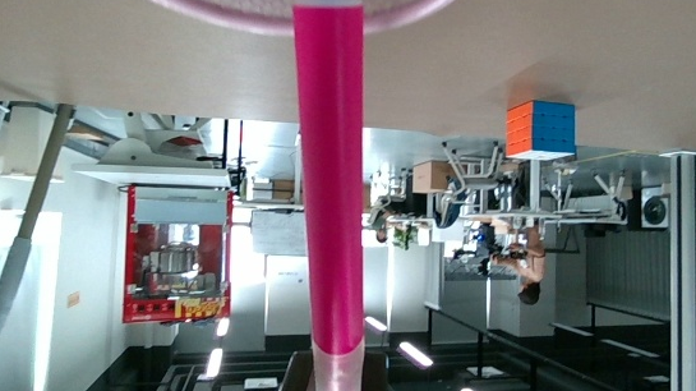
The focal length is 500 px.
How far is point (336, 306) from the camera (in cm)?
13.2
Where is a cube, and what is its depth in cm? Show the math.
Pixel: (540, 129)
Opposite edges: (506, 130), (575, 130)
Span in the image = 575 - 506 = 69 px
Real span ~ 7.9 cm
Depth = focal length * real span / span in the image = 500 * 7.9 / 69 = 57.2 cm
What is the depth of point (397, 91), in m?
0.537
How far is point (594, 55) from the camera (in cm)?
41.4
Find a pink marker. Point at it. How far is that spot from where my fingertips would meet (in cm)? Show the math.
Where the fingertips would meet: pixel (338, 380), depth ~ 16.4 cm
Pink marker: pixel (330, 202), depth ~ 11.6 cm
Ahead = object depth - fingertip depth = 11.6 - 16.4 = -4.8 cm
Right of the fingertips ~ 0.1 cm
Down from the fingertips ~ -6.0 cm
Distance = sqrt(ahead**2 + right**2 + down**2) = sqrt((-4.8)**2 + 0.1**2 + (-6.0)**2) = 7.7 cm
